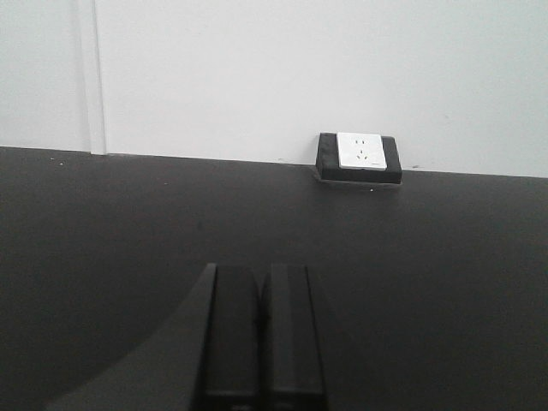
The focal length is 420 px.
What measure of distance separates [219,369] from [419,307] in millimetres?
375

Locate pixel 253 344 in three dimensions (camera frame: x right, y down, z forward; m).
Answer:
(-0.002, 0.032, 0.088)

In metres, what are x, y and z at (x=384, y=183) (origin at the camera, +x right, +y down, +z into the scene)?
(0.216, -0.006, 0.760)

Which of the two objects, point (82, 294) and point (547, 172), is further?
point (547, 172)

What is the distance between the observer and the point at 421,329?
379 mm

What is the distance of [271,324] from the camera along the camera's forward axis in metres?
0.091

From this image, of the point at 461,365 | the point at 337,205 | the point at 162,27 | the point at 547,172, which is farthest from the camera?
the point at 547,172

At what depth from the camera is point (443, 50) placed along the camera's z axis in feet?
2.525

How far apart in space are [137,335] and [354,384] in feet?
1.025

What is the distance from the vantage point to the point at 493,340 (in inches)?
14.64

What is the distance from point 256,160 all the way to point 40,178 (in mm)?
374

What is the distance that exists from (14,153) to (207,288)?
806 millimetres

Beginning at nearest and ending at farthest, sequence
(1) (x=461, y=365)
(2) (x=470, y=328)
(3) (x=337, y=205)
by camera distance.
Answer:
(1) (x=461, y=365)
(2) (x=470, y=328)
(3) (x=337, y=205)

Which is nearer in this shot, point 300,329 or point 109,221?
point 300,329

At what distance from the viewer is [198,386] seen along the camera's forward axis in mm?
70

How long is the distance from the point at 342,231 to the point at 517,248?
0.221 metres

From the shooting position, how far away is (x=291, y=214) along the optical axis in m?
0.602

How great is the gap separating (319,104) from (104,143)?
41.4cm

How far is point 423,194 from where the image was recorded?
2.354ft

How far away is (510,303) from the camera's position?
1.400 feet

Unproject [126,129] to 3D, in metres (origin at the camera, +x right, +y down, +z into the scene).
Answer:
(-0.259, -0.108, 0.804)

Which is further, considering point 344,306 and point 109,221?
point 109,221

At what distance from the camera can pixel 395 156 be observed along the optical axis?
0.781 metres
